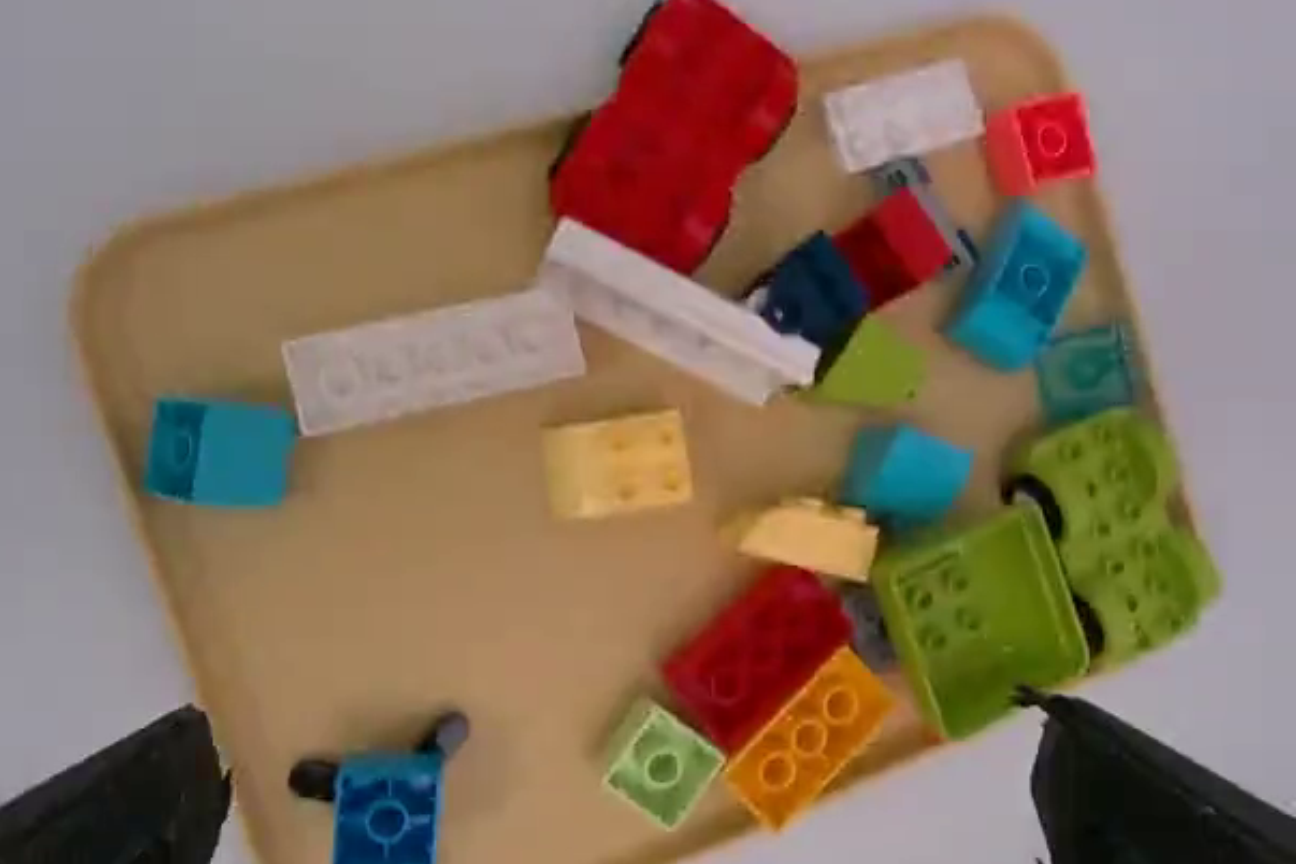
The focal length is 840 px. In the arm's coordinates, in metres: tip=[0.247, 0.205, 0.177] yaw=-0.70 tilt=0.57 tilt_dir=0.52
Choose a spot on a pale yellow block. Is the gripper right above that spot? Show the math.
Pale yellow block: at (622, 465)
Spot straight below the gripper: (505, 584)
Offset right in the picture: about 0.037 m
Offset up in the picture: about 0.042 m
Picture right, in the arm's axes = (cos(yaw), sin(yaw)) = (cos(-0.70), sin(-0.70)) = (0.765, -0.644)
Picture up, in the arm's axes = (-sin(yaw), cos(yaw)) = (0.644, 0.765)
Move = offset right * picture right + offset up * picture up = 0.037 * (0.765, -0.644) + 0.042 * (0.644, 0.765) = (0.055, 0.008) m
Target = tip + move = (0.247, 0.205) + (0.055, 0.008) = (0.302, 0.213) m
Length of the move = sqrt(0.055^2 + 0.008^2) = 0.056 m
Lined up (within 0.02 m)? 0.056 >= 0.02, so no
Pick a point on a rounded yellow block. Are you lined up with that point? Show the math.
Rounded yellow block: at (804, 538)
Spot straight below the gripper: (505, 584)
Offset right in the picture: about 0.099 m
Offset up in the picture: about 0.016 m
Picture right, in the arm's axes = (cos(yaw), sin(yaw)) = (cos(-0.70), sin(-0.70)) = (0.765, -0.644)
Picture up, in the arm's axes = (-sin(yaw), cos(yaw)) = (0.644, 0.765)
Move = offset right * picture right + offset up * picture up = 0.099 * (0.765, -0.644) + 0.016 * (0.644, 0.765) = (0.086, -0.052) m
Target = tip + move = (0.247, 0.205) + (0.086, -0.052) = (0.333, 0.153) m
Length of the move = sqrt(0.086^2 + (-0.052)^2) = 0.100 m
Lined up (within 0.02 m)? 0.100 >= 0.02, so no
